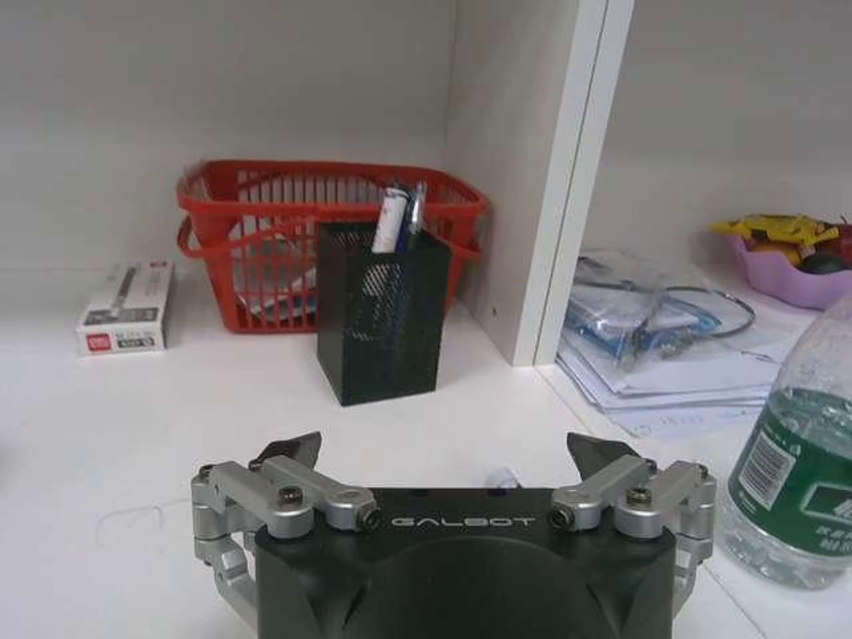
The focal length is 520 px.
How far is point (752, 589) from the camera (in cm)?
24.9
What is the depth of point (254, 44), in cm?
48.2
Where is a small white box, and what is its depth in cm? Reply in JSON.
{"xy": [123, 320], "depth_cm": 39.3}
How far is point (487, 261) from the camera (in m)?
0.463
